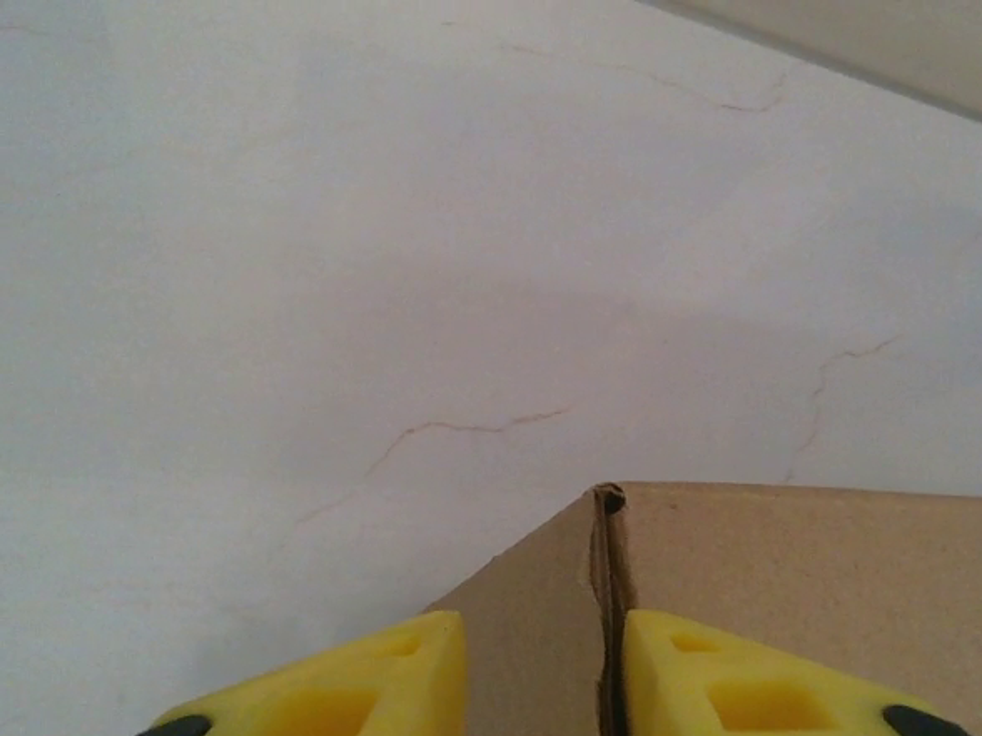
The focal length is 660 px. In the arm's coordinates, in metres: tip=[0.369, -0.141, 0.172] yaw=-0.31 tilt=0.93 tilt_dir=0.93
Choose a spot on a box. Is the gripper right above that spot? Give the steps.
Box: pixel (835, 568)
Spot straight below the gripper: (507, 649)
Gap right in the picture ≈ 0.057 m
Gap up in the picture ≈ 0.014 m
Picture right, in the arm's axes = (cos(yaw), sin(yaw)) = (cos(-0.31), sin(-0.31)) = (0.952, -0.305)
Picture up, in the arm's axes = (-sin(yaw), cos(yaw)) = (0.305, 0.952)
Move = gap right × picture right + gap up × picture up = 0.057 × (0.952, -0.305) + 0.014 × (0.305, 0.952) = (0.059, -0.004) m
Target = tip + move = (0.369, -0.141) + (0.059, -0.004) = (0.428, -0.145) m
Distance to move = √(0.059² + (-0.004)²) = 0.059 m
Lined up (within 0.02 m)? 0.059 ≥ 0.02, so no
